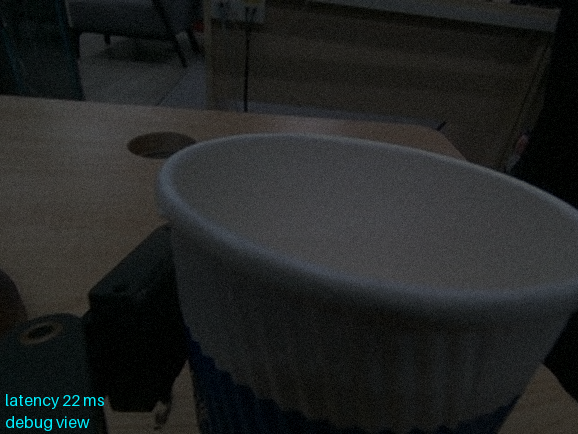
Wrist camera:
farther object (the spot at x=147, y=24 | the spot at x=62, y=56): the spot at x=147, y=24
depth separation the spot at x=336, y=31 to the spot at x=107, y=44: 2.1 m
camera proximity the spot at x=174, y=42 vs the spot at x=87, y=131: the spot at x=87, y=131
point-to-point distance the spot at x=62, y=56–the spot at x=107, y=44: 1.9 m
